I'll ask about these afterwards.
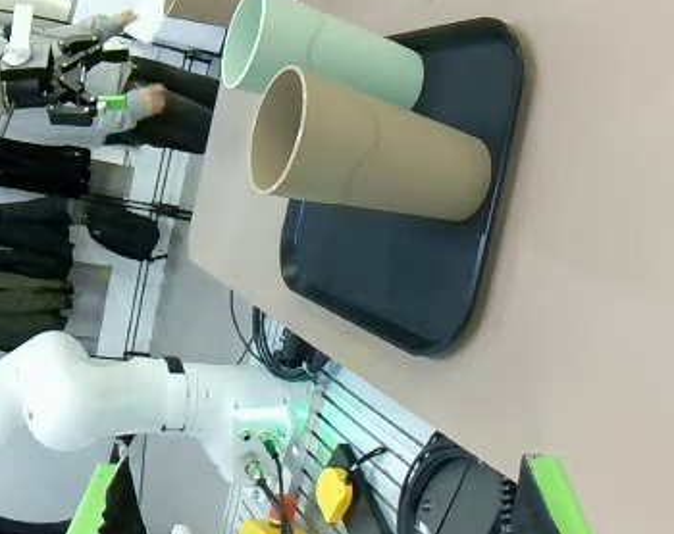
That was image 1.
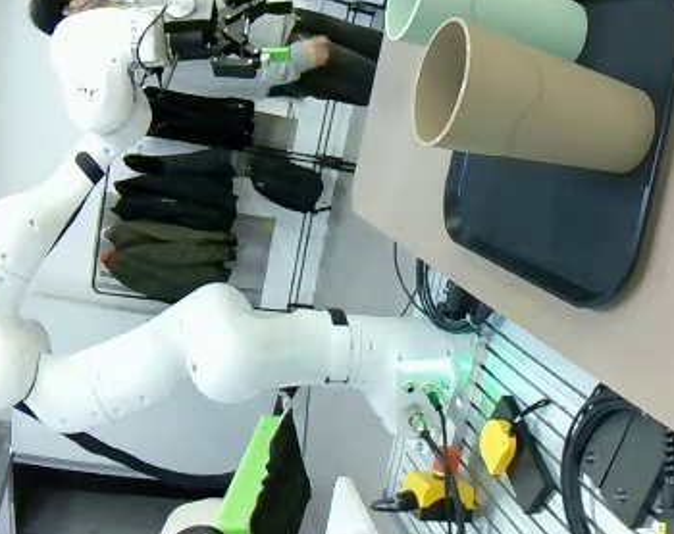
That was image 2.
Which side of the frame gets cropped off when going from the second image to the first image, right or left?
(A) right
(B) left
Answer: (B)
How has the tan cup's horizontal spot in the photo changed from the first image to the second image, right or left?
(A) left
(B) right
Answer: (B)
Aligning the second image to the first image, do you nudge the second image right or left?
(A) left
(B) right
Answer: (A)
